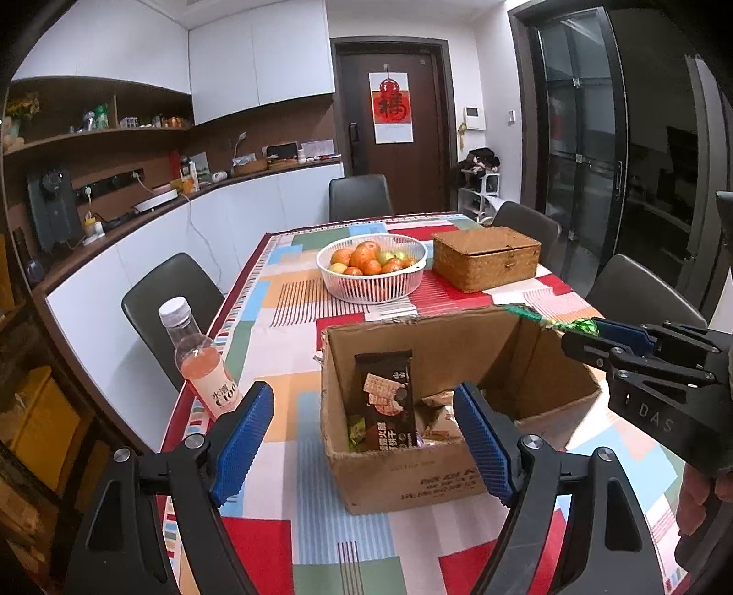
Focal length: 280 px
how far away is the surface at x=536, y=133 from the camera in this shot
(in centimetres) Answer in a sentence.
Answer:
That's 136.6 cm.
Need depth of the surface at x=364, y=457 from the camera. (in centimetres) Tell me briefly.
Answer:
Estimated at 16.2 cm.
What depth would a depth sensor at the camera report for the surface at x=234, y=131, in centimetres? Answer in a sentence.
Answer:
It's 169.3 cm away.
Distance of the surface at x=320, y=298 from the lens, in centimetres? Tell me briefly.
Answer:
Somewhere near 63.3 cm.
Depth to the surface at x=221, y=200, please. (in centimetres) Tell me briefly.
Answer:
About 170.7 cm.
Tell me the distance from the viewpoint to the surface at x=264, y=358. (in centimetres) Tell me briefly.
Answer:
47.5 cm.
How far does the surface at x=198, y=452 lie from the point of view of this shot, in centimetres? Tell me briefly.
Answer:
Roughly 6.9 cm from the viewpoint.
